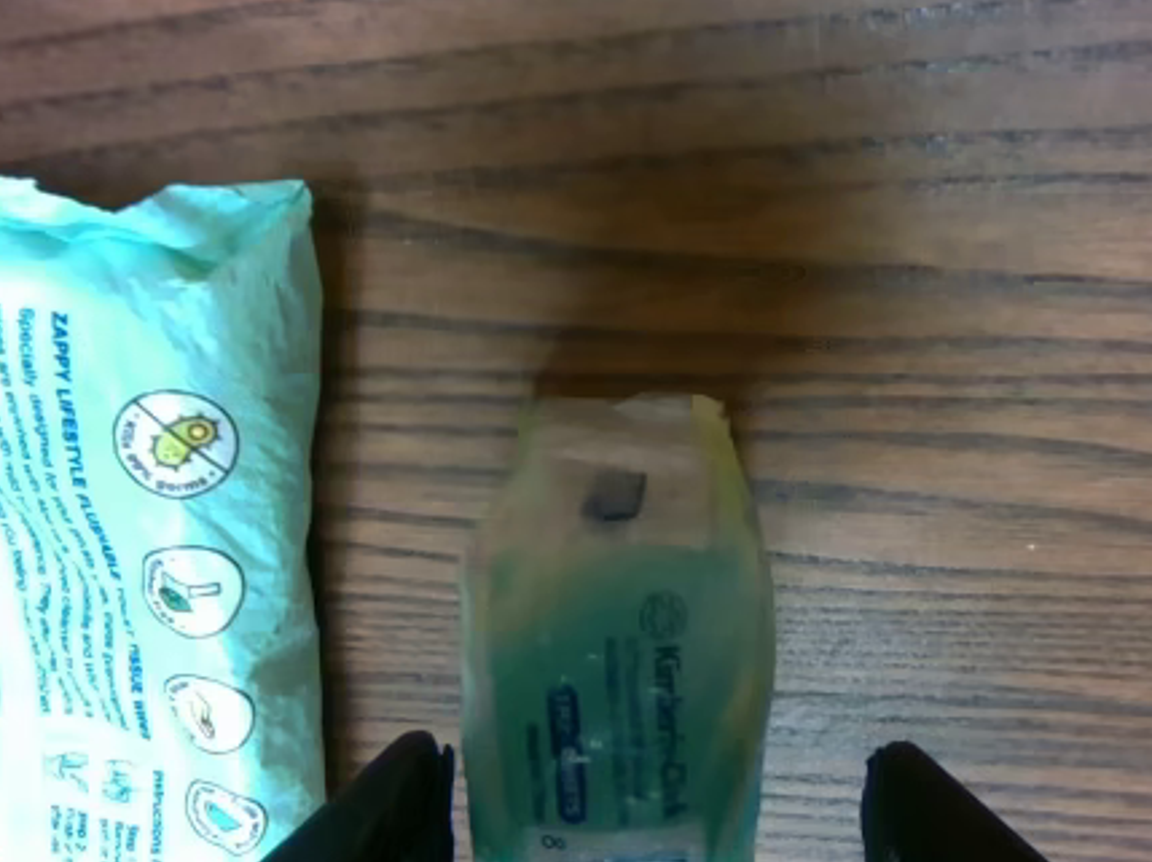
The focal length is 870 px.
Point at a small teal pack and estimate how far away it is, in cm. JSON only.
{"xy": [79, 345], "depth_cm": 9.3}
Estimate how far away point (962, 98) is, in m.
0.10
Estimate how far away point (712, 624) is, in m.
0.07
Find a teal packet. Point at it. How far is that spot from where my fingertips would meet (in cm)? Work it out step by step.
Where the fingertips would meet: pixel (680, 786), depth: about 9.5 cm
Teal packet: pixel (616, 573), depth: about 7.2 cm
Forward = object depth - fingertip depth = 7.2 - 9.5 = -2.3 cm
Right of the fingertips: about -0.5 cm
Down from the fingertips: about -2.6 cm
Total distance = sqrt(forward^2 + right^2 + down^2) = sqrt((-2.3)^2 + (-0.5)^2 + (-2.6)^2) = 3.5 cm
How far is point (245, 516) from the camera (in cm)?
10.5
